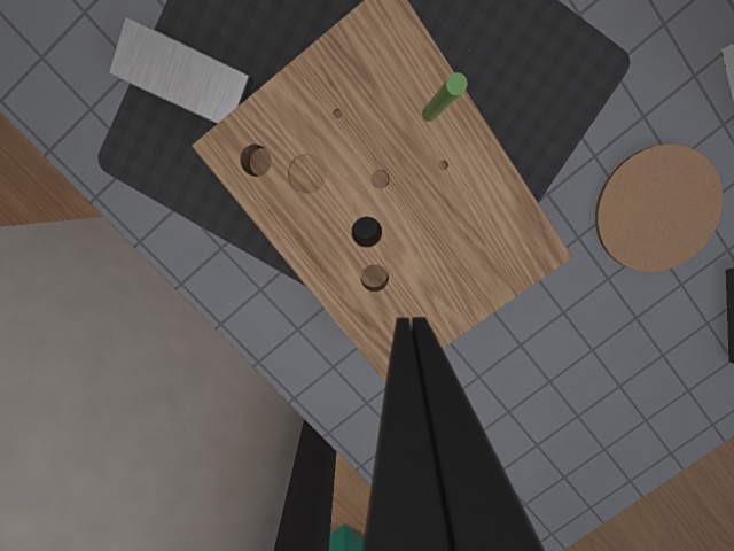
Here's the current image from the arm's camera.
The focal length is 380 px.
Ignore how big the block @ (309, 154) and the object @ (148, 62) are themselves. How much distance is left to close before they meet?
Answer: approximately 0.4cm
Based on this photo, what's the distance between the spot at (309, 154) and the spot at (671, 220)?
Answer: approximately 29.2cm
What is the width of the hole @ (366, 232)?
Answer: approximately 2.1cm
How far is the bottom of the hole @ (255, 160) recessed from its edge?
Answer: approximately 2.3cm
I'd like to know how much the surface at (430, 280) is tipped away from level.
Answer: approximately 0 degrees
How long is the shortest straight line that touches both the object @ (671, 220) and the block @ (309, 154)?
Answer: approximately 4.9cm
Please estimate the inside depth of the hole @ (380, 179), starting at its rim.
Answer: approximately 0.7cm
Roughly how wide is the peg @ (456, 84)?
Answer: approximately 1.0cm
